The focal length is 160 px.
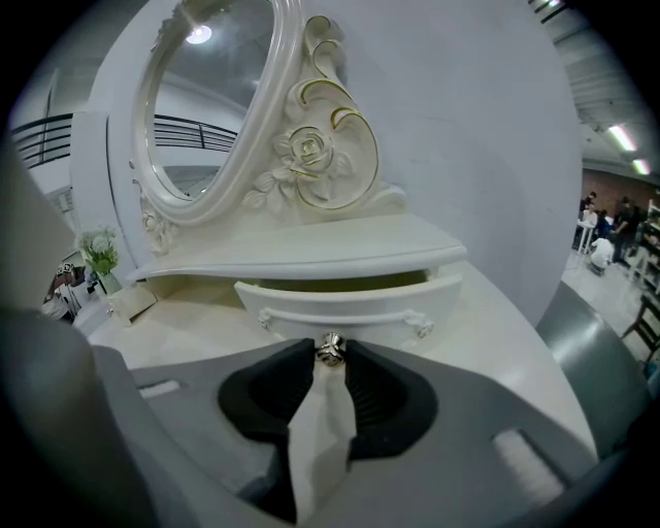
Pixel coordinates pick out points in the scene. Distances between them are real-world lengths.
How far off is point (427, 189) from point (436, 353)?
0.207 meters

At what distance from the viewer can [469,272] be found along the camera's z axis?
198 millimetres

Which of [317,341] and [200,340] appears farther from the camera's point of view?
[200,340]

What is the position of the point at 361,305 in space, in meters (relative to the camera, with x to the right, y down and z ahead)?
(0.020, 0.028, 0.099)

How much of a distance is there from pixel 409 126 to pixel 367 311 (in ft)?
0.783

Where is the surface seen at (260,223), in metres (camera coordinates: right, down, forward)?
(-0.119, -0.068, 0.248)

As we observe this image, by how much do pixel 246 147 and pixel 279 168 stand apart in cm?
6.0

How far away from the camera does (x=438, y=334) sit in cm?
12.9

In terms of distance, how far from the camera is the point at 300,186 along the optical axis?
0.202 m

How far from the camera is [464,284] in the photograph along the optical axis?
0.180 meters

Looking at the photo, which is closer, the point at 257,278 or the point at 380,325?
the point at 380,325

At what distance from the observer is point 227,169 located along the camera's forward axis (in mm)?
196

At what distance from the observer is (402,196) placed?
0.192 meters

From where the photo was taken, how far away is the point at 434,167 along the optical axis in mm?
174

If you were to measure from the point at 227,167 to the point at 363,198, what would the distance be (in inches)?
8.44

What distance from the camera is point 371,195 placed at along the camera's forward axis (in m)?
0.194

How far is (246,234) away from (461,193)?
35.9 cm

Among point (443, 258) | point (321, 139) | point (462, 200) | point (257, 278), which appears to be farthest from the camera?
point (462, 200)

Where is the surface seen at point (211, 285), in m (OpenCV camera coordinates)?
(-0.267, 0.049, 0.299)

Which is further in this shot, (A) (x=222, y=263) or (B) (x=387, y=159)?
(B) (x=387, y=159)

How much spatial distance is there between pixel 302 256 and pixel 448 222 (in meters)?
0.228

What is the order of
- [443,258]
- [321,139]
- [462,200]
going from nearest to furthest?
[443,258] < [321,139] < [462,200]

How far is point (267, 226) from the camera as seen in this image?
247 millimetres
